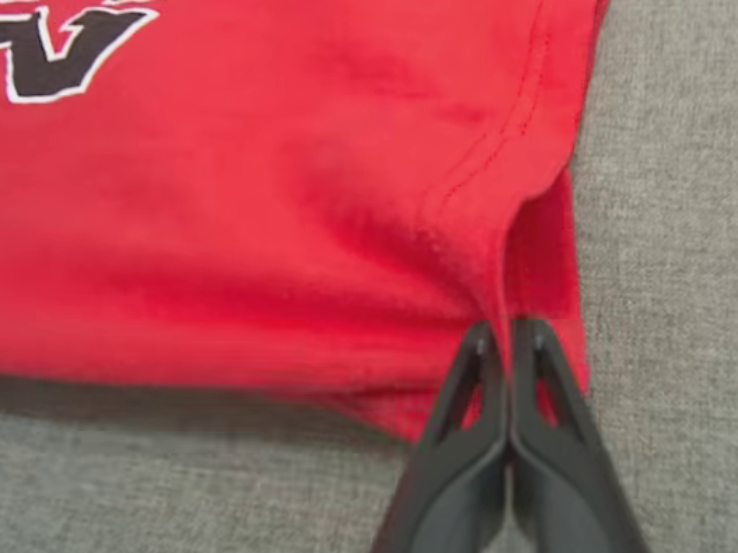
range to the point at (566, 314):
0.13 metres
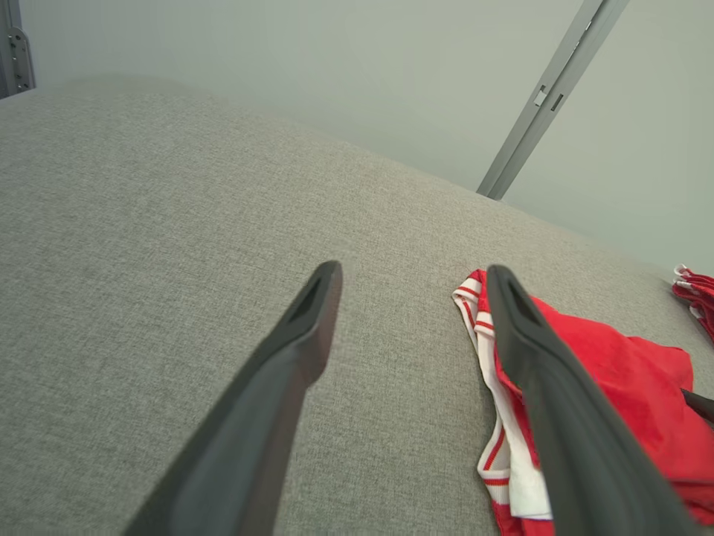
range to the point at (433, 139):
0.70 metres
